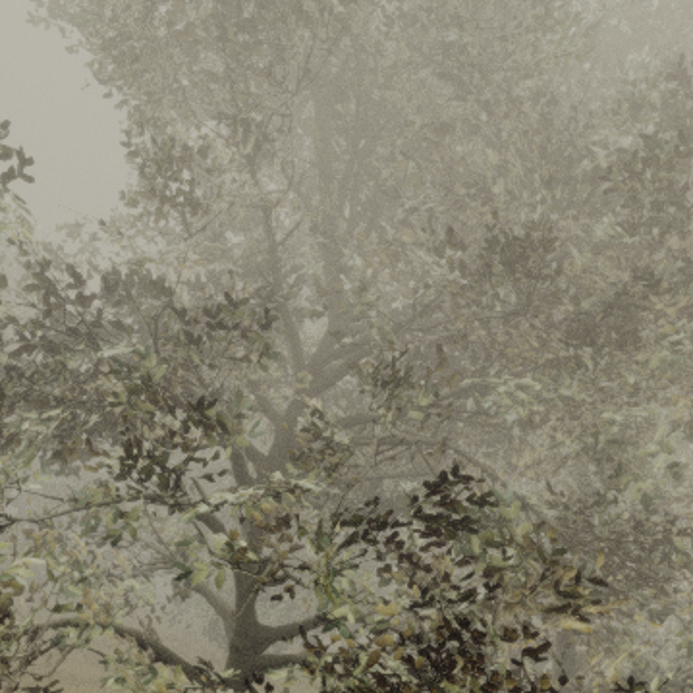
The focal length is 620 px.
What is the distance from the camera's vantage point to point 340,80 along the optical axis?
9788 millimetres

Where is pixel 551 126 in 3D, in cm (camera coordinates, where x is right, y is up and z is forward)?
(265, 279, 824)

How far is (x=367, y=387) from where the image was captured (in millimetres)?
5635

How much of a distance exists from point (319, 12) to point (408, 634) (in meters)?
6.45

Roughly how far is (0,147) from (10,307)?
233 inches

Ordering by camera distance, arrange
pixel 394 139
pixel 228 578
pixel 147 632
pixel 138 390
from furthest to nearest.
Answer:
pixel 228 578 > pixel 394 139 > pixel 147 632 > pixel 138 390

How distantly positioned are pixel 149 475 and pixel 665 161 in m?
5.71

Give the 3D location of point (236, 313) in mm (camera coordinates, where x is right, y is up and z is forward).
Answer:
(-1087, 297, 6230)

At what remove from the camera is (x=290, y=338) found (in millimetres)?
9430

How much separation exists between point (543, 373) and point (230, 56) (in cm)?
531

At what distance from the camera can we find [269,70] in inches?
273

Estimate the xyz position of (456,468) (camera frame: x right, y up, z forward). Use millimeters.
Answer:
(819, -914, 4488)

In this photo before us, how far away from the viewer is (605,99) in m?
9.91

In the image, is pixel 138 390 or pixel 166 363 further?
pixel 166 363

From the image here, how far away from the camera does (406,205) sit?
8428 millimetres

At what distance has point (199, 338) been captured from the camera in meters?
6.46

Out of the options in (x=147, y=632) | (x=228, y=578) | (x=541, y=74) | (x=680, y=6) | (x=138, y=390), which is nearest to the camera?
(x=138, y=390)

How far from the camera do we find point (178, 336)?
6679mm

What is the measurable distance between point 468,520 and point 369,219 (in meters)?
6.50

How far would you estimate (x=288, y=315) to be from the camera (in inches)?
371

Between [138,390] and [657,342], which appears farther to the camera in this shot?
[657,342]

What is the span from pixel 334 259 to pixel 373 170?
5.04 ft
